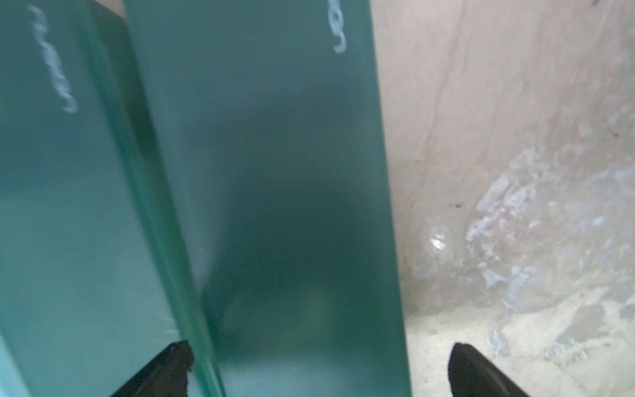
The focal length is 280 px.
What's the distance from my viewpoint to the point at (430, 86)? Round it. 4 inches
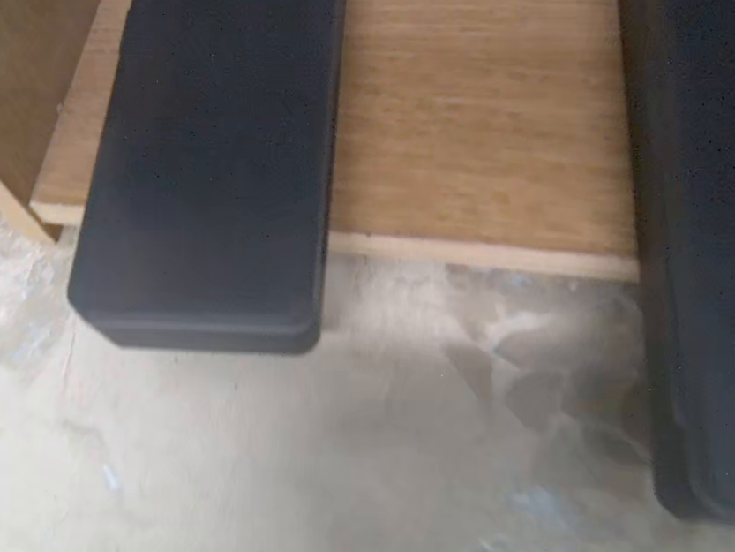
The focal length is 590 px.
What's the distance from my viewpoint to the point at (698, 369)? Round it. 6 inches
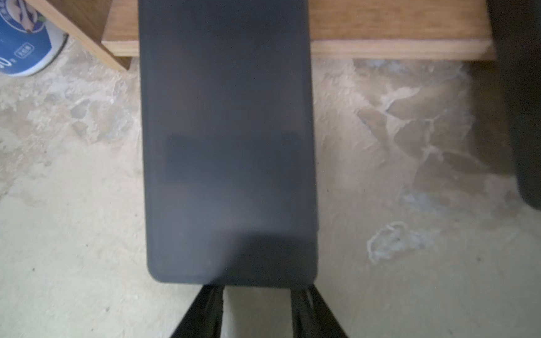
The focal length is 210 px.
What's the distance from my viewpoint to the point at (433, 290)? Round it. 4 inches
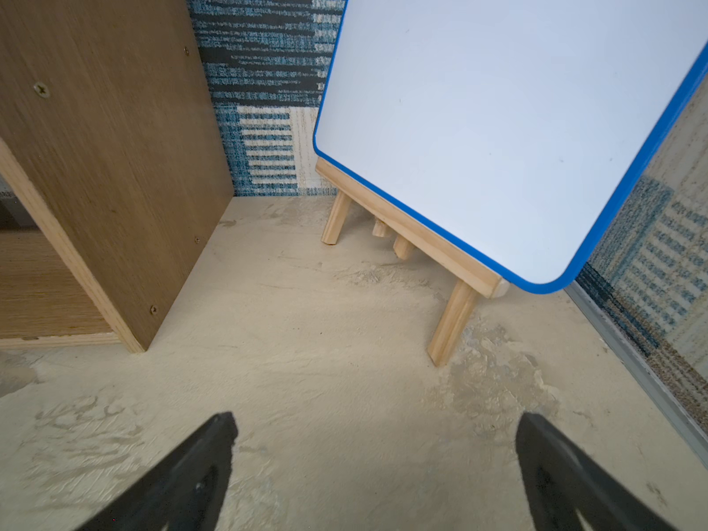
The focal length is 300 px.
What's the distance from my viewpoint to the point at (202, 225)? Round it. 14 inches
